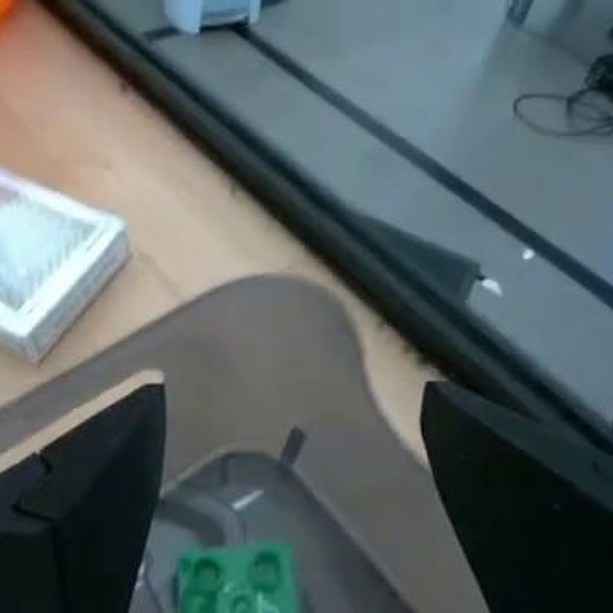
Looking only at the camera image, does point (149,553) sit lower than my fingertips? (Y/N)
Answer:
Y.
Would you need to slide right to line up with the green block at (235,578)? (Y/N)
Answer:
N.
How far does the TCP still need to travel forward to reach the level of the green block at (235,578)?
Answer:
Looking down the gripper's axis, the fingertips are behind the green block at (235,578) by 1.7 cm.
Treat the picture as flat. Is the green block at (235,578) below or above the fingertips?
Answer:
In the picture, the green block at (235,578) is below the fingertips.
